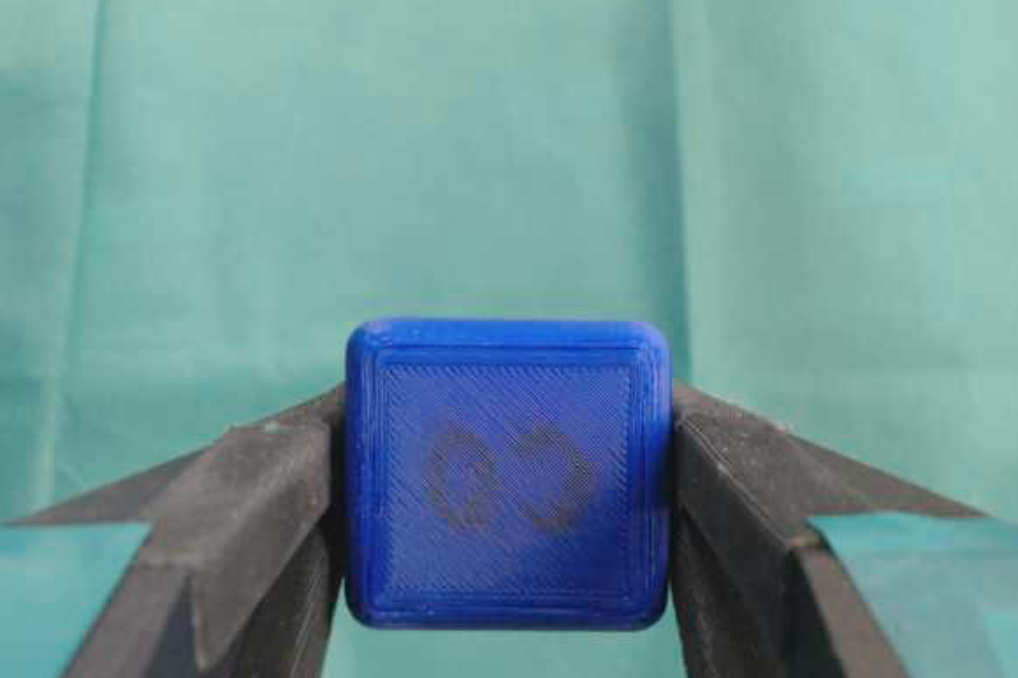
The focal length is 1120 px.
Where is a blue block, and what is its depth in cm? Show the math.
Pixel: (510, 439)
Endpoints: (347, 474), (665, 474)
Apparent size = 665 - 347 = 318 px
Actual size ≈ 4.0 cm
Depth = focal length * actual size / apparent size = 1120 * 4.0 / 318 = 14.1 cm
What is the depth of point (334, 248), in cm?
44.6
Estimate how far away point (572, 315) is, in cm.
44.0
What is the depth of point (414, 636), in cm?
41.4
